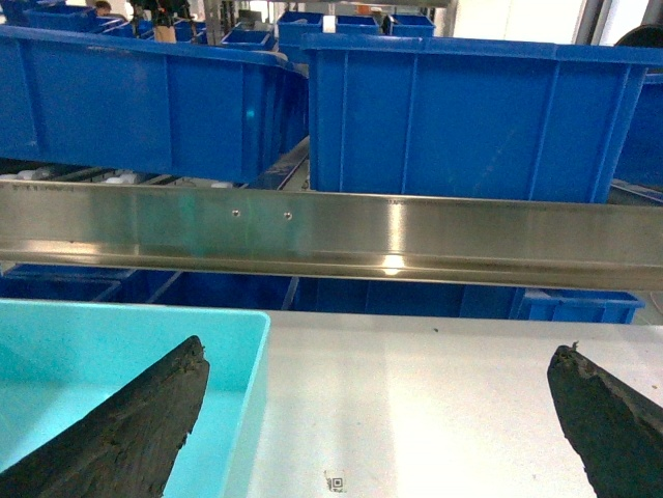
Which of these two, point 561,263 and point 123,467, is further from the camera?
point 561,263

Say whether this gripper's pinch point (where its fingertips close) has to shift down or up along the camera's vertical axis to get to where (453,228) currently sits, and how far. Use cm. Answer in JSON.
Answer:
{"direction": "up", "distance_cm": 5.2}

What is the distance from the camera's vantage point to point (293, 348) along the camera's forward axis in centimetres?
47.8

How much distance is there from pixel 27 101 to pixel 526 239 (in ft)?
2.180

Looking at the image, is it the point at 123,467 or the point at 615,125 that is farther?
the point at 615,125

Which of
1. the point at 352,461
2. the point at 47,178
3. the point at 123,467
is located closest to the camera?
the point at 123,467

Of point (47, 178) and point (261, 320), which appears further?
point (47, 178)

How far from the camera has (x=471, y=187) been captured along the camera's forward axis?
0.450m

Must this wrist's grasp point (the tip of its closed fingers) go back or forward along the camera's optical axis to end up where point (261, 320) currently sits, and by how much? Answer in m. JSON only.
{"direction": "forward", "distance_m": 0.283}

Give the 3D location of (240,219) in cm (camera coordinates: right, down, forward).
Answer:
(-10.8, -4.0, 45.2)

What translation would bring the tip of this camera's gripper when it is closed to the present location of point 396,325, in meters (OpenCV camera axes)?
(0.060, 0.063, 0.419)

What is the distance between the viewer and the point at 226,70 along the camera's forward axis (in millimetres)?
533

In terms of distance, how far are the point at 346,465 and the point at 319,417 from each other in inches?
2.15

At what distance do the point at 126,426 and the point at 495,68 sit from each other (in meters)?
0.426

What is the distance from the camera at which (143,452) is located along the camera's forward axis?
7.4 centimetres

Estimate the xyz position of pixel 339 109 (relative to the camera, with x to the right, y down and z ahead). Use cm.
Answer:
(-0.1, -14.9, 42.3)

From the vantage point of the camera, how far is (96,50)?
53.3cm

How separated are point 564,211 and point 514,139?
3.47 inches

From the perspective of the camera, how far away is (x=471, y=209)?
42.5 centimetres

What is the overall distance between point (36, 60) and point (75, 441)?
2.167ft

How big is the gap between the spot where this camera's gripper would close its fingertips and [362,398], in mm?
341

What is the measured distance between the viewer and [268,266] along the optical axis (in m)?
0.473

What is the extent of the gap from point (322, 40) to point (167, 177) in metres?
0.339

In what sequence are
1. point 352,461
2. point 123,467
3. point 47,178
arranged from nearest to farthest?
point 123,467 < point 352,461 < point 47,178

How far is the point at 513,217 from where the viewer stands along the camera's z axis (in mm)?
427

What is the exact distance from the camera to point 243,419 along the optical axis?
0.947ft

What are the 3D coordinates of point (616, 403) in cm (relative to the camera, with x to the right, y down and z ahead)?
(5.2, 2.8, 7.9)
